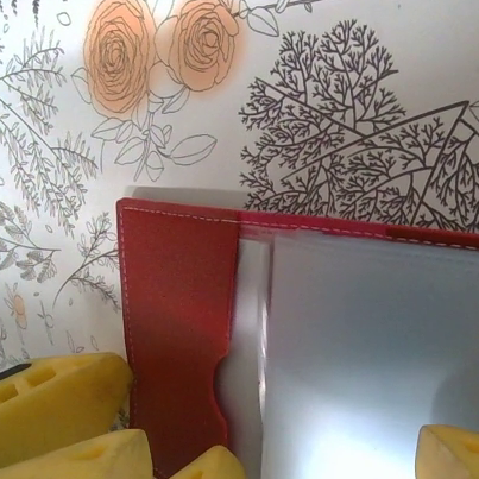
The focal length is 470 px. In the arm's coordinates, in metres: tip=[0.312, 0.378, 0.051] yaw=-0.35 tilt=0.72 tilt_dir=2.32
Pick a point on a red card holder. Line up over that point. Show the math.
Red card holder: at (177, 249)
Spot straight below the gripper: (358, 398)
Offset right in the image ≈ -0.065 m
Offset up in the image ≈ 0.036 m
Image right, in the arm's axes = (cos(yaw), sin(yaw)) = (cos(-0.35), sin(-0.35)) = (0.939, -0.343)
Image up, in the arm's axes = (-sin(yaw), cos(yaw)) = (0.343, 0.939)
Move = offset right × image right + offset up × image up = -0.065 × (0.939, -0.343) + 0.036 × (0.343, 0.939) = (-0.049, 0.056) m
Target = tip + move = (0.312, 0.378) + (-0.049, 0.056) = (0.263, 0.434) m
Distance to move = √((-0.049)² + 0.056²) = 0.074 m
Already lined up (within 0.02 m)? 0.074 ≥ 0.02, so no
